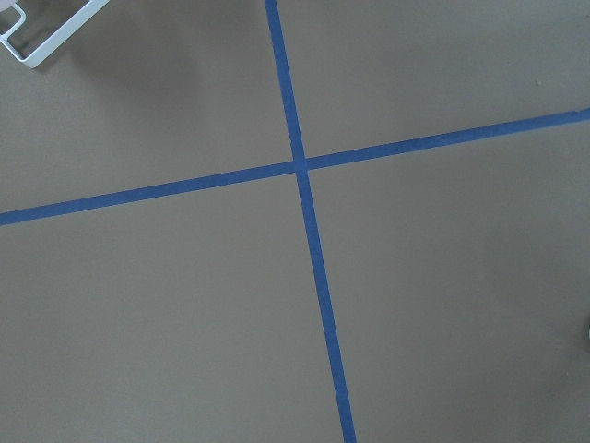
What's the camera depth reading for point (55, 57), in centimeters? 35.5 cm
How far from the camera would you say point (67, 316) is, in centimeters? 35.3 cm
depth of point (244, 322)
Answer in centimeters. 35.3 cm
